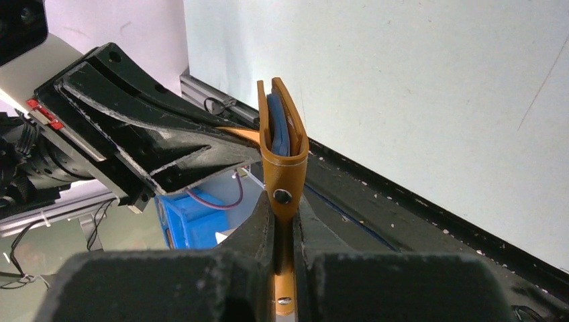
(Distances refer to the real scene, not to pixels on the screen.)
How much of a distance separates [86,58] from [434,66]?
0.269 metres

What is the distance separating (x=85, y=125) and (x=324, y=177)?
0.981 ft

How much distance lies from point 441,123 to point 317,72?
170 millimetres

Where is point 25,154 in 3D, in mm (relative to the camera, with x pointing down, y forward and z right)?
(-5, 205, -187)

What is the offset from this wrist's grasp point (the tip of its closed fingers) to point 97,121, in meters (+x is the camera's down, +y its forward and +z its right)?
(-0.042, 0.023, -0.114)

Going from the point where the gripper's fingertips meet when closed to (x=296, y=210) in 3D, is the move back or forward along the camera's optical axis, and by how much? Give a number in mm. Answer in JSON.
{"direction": "back", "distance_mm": 42}

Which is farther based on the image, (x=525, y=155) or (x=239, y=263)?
(x=525, y=155)

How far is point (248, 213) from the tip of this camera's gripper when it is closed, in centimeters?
51.3

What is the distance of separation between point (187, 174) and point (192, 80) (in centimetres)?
58.0

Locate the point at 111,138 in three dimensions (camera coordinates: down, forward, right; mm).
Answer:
(-15, 177, -109)

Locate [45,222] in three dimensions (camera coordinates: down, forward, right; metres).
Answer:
(0.148, 0.703, -0.594)

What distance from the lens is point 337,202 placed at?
1.320 ft

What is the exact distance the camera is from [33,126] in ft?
0.691

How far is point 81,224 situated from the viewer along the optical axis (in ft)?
2.497

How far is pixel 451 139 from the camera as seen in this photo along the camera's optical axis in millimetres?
261

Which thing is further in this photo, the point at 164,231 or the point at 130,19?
the point at 164,231

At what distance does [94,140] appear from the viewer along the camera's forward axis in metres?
0.173

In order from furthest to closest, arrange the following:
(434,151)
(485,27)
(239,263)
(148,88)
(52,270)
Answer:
(52,270)
(434,151)
(485,27)
(148,88)
(239,263)

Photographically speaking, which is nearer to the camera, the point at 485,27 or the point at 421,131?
the point at 485,27

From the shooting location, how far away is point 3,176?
0.191m

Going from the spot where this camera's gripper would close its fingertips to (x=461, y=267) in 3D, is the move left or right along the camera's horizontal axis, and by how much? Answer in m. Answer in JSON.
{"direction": "right", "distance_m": 0.021}

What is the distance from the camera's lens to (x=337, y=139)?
0.374 metres

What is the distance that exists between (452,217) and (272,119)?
24.9cm

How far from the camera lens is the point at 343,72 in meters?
0.340

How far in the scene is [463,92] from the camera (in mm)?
242

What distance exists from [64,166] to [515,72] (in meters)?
0.337

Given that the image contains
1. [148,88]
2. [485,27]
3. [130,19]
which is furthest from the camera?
[130,19]
